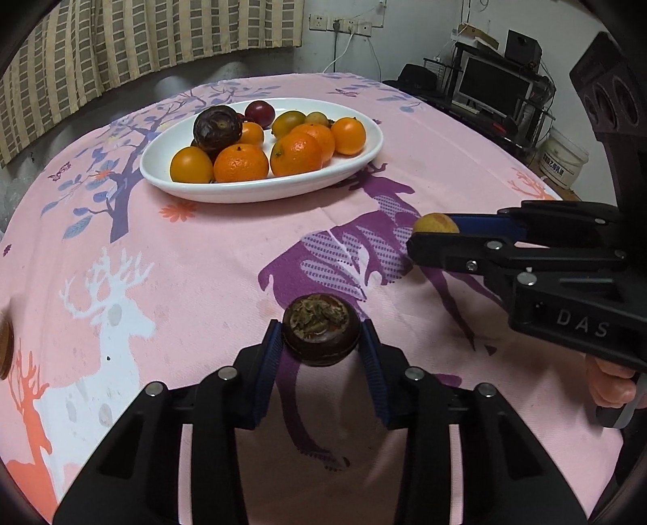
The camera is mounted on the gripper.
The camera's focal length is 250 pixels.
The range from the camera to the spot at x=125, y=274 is 13.9 centimeters.
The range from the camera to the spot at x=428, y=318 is 13.7 centimeters.
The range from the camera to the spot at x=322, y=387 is 11.1 centimeters.
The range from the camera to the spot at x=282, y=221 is 17.6 centimeters.
